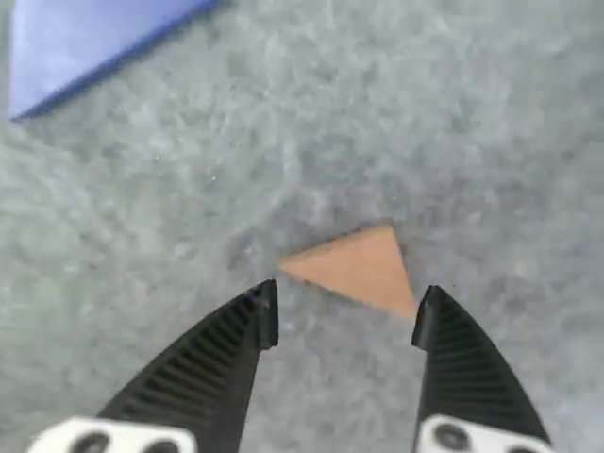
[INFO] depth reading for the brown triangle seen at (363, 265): 5.0 inches
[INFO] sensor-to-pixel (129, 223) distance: 5.0 inches
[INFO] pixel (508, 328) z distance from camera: 5.9 inches
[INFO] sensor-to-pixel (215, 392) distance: 3.4 inches
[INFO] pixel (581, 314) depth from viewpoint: 5.8 inches
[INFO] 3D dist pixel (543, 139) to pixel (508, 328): 2.6 inches
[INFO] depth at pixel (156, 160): 4.7 inches
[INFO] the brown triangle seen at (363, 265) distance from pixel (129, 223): 2.8 inches
